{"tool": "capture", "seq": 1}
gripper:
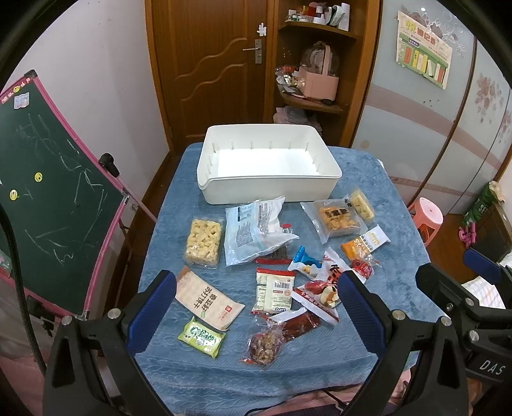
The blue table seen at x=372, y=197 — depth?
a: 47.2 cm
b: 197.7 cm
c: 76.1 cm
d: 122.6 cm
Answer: a
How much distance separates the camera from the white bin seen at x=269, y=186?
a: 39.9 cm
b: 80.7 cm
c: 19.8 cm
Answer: a
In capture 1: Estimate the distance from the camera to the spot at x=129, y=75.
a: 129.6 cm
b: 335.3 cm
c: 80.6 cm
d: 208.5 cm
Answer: c
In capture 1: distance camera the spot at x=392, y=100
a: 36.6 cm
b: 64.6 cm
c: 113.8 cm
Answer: b
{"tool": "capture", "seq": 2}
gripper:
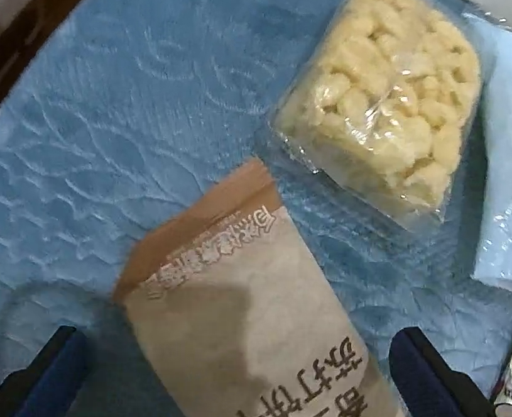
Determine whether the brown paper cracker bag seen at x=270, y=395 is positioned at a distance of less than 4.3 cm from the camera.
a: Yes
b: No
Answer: b
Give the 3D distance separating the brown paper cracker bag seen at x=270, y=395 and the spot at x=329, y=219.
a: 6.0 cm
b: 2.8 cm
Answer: a
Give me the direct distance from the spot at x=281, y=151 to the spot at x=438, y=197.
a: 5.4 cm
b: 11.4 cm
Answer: a
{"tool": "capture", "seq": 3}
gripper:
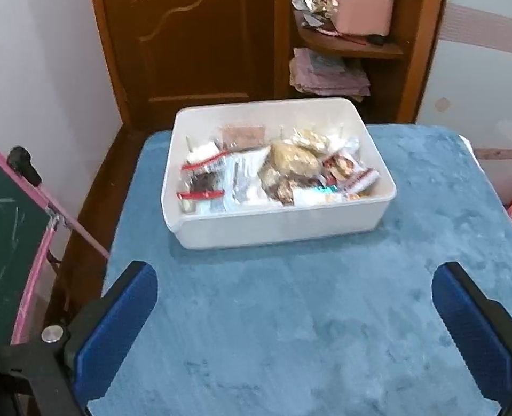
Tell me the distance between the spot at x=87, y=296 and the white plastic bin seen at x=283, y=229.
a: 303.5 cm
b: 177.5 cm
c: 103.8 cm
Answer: c
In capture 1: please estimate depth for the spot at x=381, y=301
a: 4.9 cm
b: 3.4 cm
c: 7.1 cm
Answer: c
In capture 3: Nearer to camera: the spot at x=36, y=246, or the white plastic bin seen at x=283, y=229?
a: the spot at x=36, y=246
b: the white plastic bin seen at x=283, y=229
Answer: b
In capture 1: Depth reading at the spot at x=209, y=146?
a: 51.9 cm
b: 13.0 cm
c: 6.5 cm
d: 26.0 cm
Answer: a
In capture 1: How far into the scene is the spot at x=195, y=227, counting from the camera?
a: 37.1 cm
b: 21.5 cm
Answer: a
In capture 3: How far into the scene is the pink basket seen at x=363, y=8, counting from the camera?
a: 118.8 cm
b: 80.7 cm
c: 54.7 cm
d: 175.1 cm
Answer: b
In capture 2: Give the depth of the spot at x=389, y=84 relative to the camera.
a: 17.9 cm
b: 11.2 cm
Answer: b
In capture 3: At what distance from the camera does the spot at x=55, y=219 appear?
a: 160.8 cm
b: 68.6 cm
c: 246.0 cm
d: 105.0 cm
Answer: b
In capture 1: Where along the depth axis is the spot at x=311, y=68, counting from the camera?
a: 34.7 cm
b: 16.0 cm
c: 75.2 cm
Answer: c
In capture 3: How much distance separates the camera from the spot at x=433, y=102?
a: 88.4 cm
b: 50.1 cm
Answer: a
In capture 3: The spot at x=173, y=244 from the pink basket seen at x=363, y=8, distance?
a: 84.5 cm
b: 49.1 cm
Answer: a
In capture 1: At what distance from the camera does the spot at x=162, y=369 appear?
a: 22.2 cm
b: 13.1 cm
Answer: a
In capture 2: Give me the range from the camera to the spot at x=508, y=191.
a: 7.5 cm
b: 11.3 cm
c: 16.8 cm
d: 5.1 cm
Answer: b
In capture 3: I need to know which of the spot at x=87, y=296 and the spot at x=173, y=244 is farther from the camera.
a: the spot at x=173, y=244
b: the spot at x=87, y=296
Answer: b
